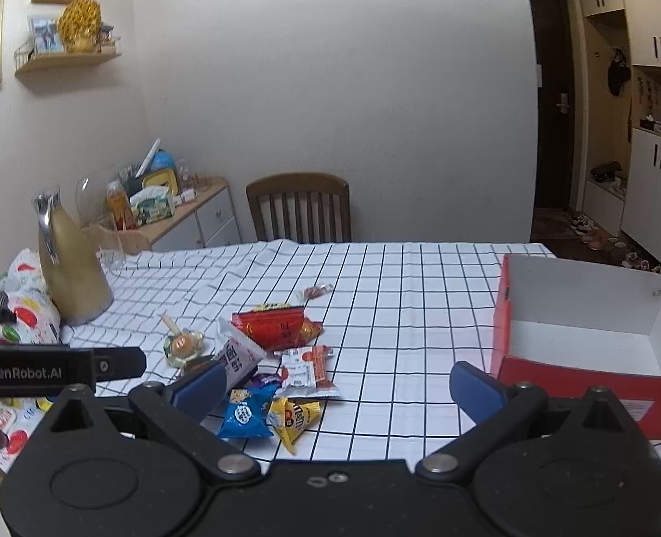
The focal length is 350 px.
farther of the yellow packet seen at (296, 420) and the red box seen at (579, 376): the yellow packet
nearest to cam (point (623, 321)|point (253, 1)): point (623, 321)
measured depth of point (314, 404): 35.5 cm
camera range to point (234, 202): 142.2 cm
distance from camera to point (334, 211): 129.8 cm
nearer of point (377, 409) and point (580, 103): point (377, 409)
